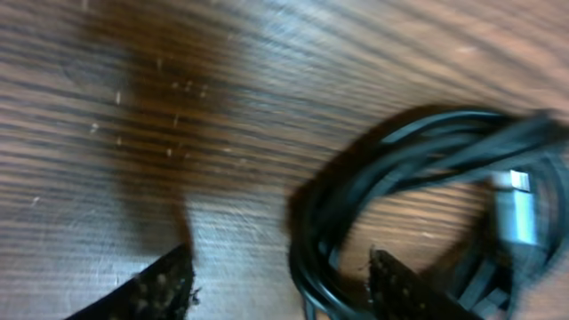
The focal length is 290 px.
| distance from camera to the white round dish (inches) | not in the image |
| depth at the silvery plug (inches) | 4.2 |
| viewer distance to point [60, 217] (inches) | 3.4 |
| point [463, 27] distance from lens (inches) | 3.8 |
